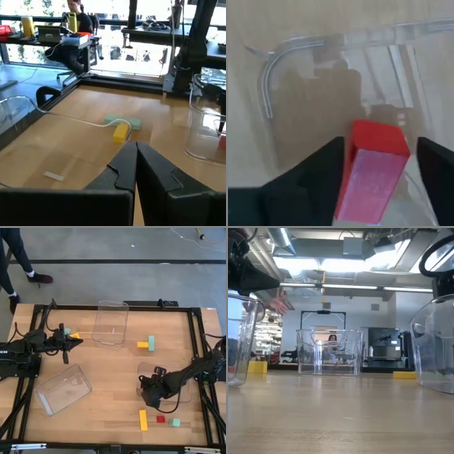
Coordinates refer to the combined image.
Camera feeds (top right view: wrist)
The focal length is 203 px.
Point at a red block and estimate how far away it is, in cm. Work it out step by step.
Pixel: (371, 166)
Endpoints: (344, 168), (398, 180)
Span in the image = √((398 − 344)² + (180 − 168)²) = 55 px
Real span ≈ 2.8 cm
Distance from the camera = focal length × real span ÷ span in the image = 203 × 2.8 ÷ 55 = 10.3 cm
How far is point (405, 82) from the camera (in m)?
0.126
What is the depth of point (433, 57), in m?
0.127
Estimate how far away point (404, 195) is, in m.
0.134
